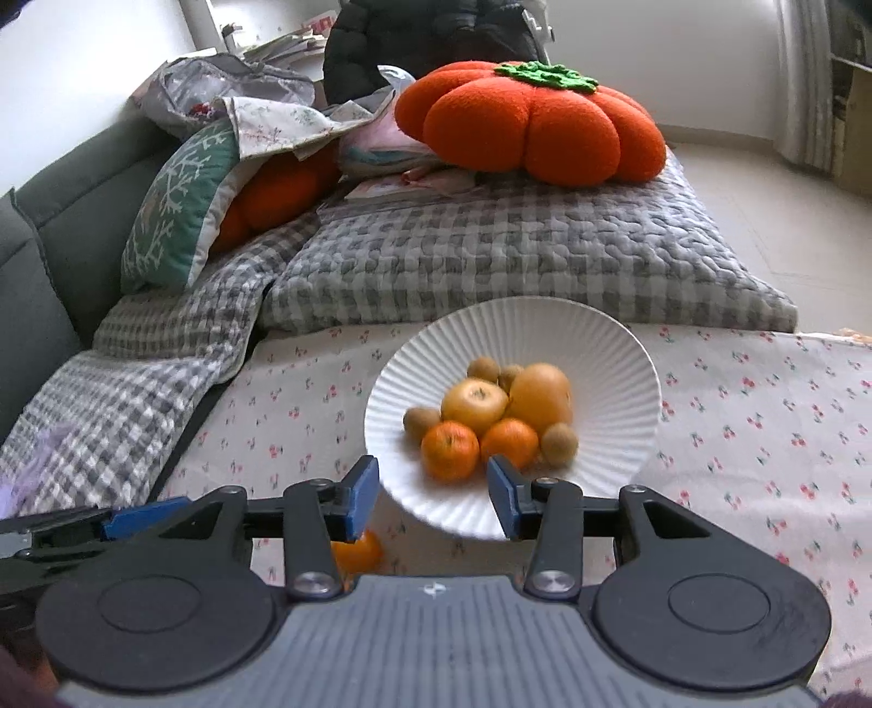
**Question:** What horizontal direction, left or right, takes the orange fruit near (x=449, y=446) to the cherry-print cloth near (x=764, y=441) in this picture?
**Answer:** right

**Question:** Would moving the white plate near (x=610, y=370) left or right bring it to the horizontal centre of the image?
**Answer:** left

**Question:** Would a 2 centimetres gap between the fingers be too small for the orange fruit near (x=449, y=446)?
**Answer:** yes

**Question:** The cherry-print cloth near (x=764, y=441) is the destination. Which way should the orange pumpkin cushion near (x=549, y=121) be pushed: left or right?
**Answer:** right

